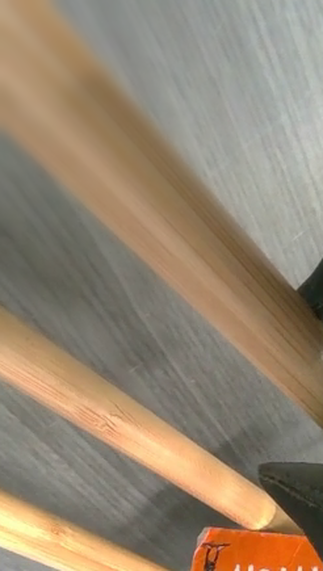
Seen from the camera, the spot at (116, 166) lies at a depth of 8.6 cm.
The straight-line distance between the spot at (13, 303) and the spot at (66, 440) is 5.6 cm.
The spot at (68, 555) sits 16.5 cm from the camera.
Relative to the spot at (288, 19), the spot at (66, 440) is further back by 3.1 cm.
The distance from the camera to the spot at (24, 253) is 17.3 cm.
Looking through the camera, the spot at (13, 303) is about 17.7 cm away.
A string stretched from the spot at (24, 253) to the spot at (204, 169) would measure 5.9 cm.
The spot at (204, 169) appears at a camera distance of 18.0 cm.
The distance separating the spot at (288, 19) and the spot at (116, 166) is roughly 11.1 cm.
